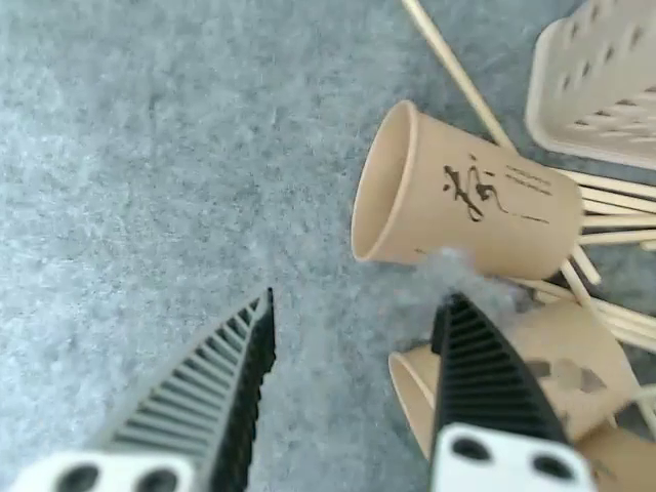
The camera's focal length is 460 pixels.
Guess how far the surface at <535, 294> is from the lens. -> Around 23.3 centimetres
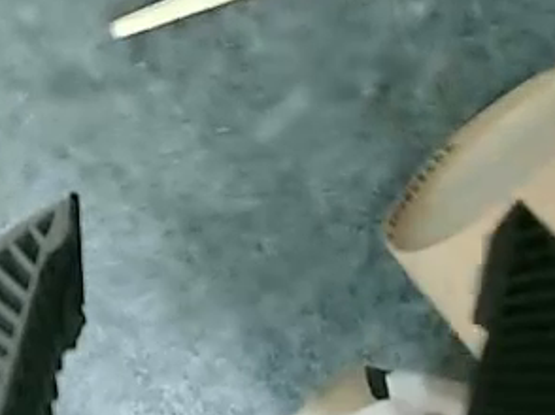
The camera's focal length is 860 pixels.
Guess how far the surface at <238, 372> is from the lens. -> Around 21.9 centimetres
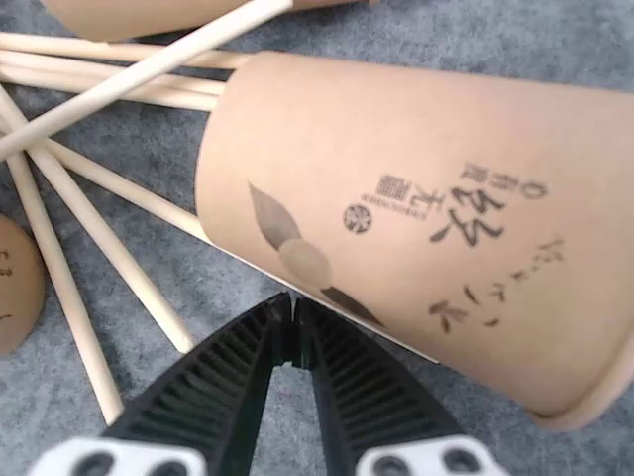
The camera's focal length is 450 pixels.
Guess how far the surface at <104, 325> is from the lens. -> Around 14.3 centimetres
